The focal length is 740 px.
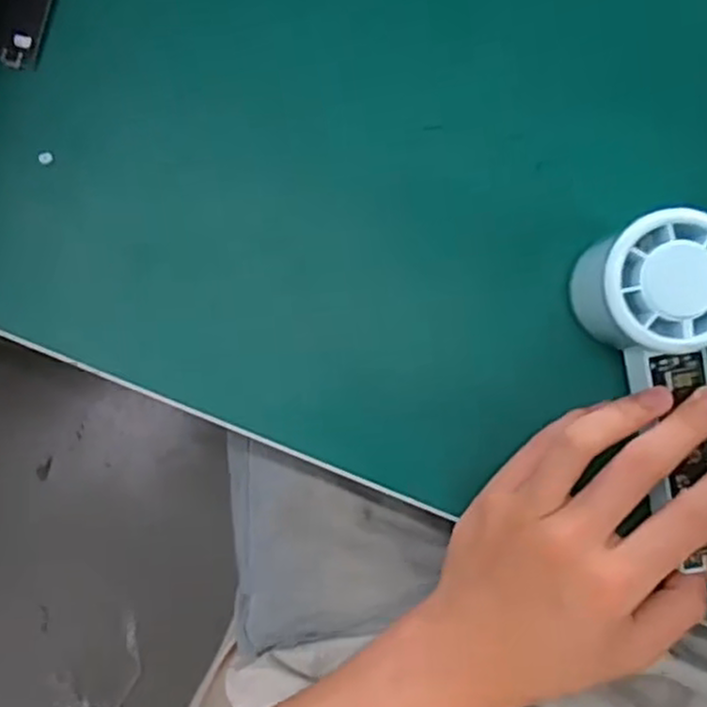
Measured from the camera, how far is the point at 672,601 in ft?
1.087

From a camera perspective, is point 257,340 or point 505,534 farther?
point 257,340

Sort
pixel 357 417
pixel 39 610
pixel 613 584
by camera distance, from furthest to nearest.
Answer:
pixel 39 610 → pixel 357 417 → pixel 613 584

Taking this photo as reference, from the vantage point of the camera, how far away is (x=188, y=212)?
377 mm

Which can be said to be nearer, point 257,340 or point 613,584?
point 613,584

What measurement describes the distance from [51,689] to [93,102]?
963 mm

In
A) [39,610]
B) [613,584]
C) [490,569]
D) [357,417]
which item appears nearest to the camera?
[613,584]

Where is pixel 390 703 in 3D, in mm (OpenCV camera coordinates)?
(17, 160, 339)

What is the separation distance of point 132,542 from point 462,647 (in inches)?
33.48

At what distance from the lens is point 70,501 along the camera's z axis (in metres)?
1.095

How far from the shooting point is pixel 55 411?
1.095 metres

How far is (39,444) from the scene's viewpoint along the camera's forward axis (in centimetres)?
109.9

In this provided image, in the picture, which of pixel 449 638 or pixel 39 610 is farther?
pixel 39 610

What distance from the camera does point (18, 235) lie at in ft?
1.217

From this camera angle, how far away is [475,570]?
333 millimetres

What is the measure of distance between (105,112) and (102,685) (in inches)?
36.96

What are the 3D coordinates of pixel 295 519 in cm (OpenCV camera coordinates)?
(-4.3, 12.3, 54.6)

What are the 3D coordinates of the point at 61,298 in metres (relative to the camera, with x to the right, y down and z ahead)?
(-0.148, -0.028, 0.370)

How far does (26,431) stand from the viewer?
3.607ft

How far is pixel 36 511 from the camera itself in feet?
3.597

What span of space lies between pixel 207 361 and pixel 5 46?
7.60 inches

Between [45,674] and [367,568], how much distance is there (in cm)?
77.7

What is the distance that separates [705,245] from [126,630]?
1.000m
